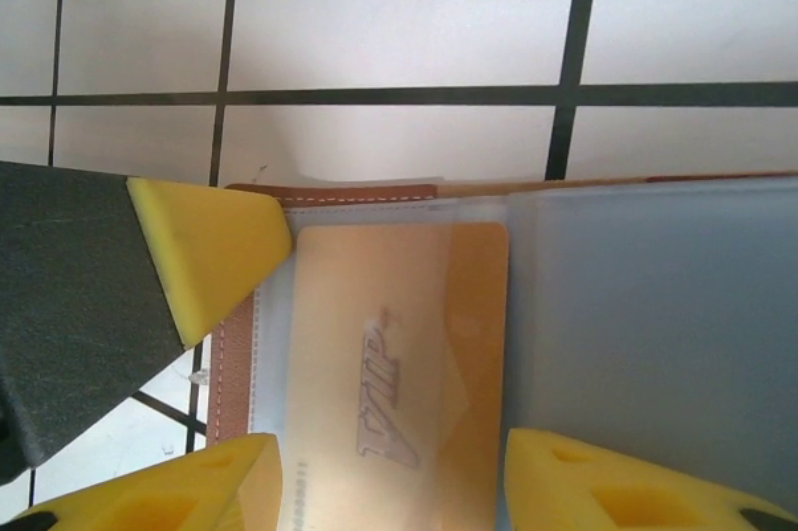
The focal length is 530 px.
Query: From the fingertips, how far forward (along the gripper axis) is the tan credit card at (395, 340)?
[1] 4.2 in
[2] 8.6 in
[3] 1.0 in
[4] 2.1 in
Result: 3
